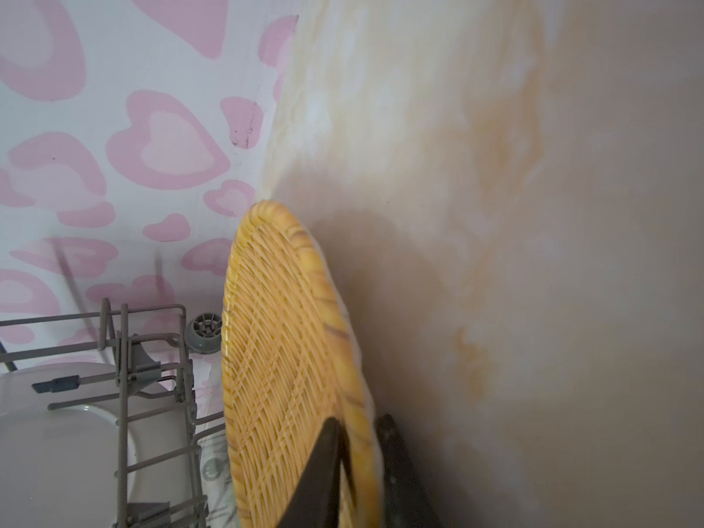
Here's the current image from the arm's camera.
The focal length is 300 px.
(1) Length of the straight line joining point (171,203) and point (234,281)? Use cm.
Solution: 12.0 centimetres
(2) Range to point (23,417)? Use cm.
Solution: 21.1 centimetres
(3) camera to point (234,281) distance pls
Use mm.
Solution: 181 millimetres
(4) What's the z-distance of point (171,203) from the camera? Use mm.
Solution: 251 millimetres
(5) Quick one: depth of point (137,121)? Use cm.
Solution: 19.8 centimetres
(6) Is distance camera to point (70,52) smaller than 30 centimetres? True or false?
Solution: true
